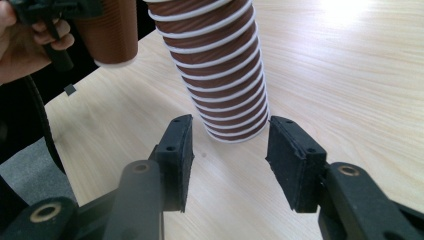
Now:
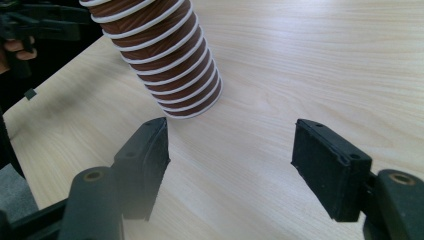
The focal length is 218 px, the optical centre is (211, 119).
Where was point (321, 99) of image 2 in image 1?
[376, 146]
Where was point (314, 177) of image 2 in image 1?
on the gripper
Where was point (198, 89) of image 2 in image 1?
[250, 118]
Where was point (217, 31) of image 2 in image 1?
[262, 53]
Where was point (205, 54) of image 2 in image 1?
[263, 86]
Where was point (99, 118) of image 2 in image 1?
[140, 127]
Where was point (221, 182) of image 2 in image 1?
[269, 218]
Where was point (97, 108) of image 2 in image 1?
[138, 116]
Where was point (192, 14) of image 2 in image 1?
[259, 49]
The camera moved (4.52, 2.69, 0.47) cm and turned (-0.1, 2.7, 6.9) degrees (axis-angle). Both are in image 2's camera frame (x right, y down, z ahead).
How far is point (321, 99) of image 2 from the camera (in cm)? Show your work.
In image 1: (376, 146)
Lens distortion: small
Without the rotation = (376, 146) rotated by (0.1, -2.7, -6.9) degrees = (362, 126)
Parallax in x = 362 − 321 = 41 px
Pixels from centre = 362 − 211 = 151 px
Depth = (focal length × move right − pixels from centre × move ahead) ÷ parallax = (218 × 4.52 − 151 × 0.47) ÷ 41 = (985.36 − 70.97) ÷ 41 = 914.39 ÷ 41 = 22.3 cm
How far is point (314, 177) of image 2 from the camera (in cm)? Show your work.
In image 1: it moves with the camera, so can't triangulate
Depth by eye ≈ 8.7 cm
